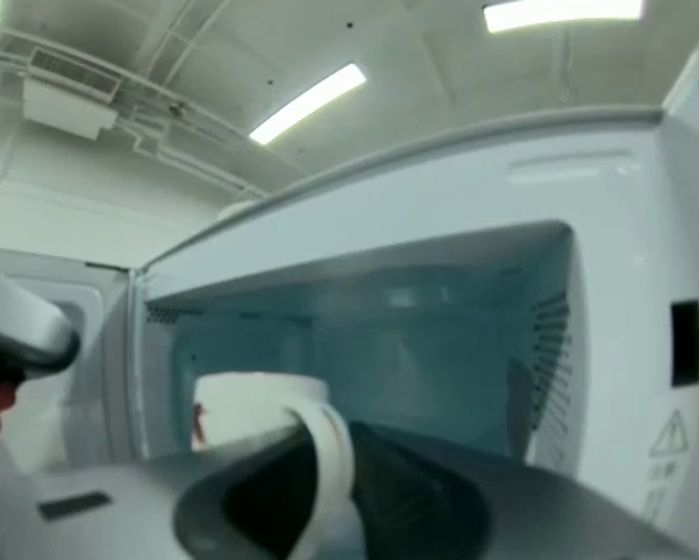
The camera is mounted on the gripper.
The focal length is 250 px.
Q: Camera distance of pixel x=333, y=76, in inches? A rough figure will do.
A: The camera is 64 in from pixel x=333, y=76.
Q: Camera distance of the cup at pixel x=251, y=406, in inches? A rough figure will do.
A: The camera is 4 in from the cup at pixel x=251, y=406.
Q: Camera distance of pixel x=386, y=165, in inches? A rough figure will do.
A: The camera is 3 in from pixel x=386, y=165.
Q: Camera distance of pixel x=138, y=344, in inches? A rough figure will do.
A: The camera is 7 in from pixel x=138, y=344.
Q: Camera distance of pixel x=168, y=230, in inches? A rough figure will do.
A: The camera is 101 in from pixel x=168, y=230.
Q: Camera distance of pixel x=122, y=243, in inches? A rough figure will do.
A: The camera is 83 in from pixel x=122, y=243.
